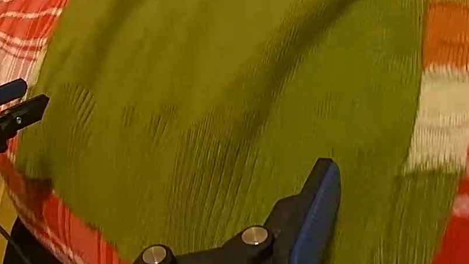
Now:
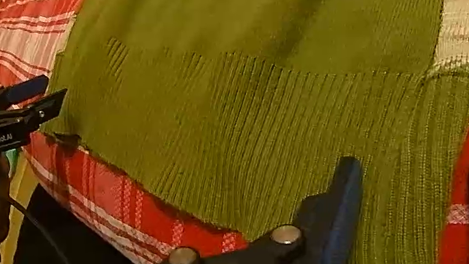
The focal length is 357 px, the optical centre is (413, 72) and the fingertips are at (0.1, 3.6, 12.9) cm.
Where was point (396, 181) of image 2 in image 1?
out of view
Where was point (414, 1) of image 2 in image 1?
[390, 78]
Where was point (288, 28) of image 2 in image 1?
[255, 102]
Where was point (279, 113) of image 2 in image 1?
[247, 201]
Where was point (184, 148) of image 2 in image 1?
[155, 223]
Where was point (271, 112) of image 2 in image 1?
[239, 199]
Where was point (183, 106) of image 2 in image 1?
[151, 177]
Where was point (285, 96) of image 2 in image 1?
[252, 182]
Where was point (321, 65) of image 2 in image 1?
[289, 150]
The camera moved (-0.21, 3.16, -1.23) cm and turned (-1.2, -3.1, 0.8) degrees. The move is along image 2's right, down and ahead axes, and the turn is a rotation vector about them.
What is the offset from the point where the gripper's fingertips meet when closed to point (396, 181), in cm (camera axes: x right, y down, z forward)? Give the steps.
Match in image 1: out of view, so can't triangulate
Estimated depth ~ 11.9 cm
Right of the camera ~ -0.6 cm
Down from the camera ~ 3.8 cm
From the fingertips = (right, down, depth) - fingertips = (-0.6, 3.8, 11.9) - (0.1, 3.6, 12.9) = (-0.7, 0.2, -1.0) cm
Between the fingers? yes
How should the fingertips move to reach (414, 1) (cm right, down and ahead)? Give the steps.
Match in image 1: (390, 78)
Lens distortion: small
Corrected for the turn = (390, 78) rotated by (1.2, 3.1, -0.8) degrees = (409, 71)
Parallax in y = 71 - 1 = 70 px
Pixels from centre = 71 - 72 = -1 px
Depth = (focal length * move down - pixels from centre * move ahead) / parallax = (357 * 3.16 - (-1) * (-1.23)) / 70 = (1128.12 - 1.23) / 70 = 1126.89 / 70 = 16.1 cm
Right of the camera = (x - centre x) * depth / focal length = (414 - 413) * 16.1 / 357 = 0.0 cm
Down from the camera = (y - centre y) * depth / focal length = (1 - 72) * 16.1 / 357 = -3.2 cm
From the fingertips = (right, down, depth) - fingertips = (0.0, -3.2, 16.1) - (0.1, 3.6, 12.9) = (-0.1, -6.8, 3.2) cm
Between the fingers? no
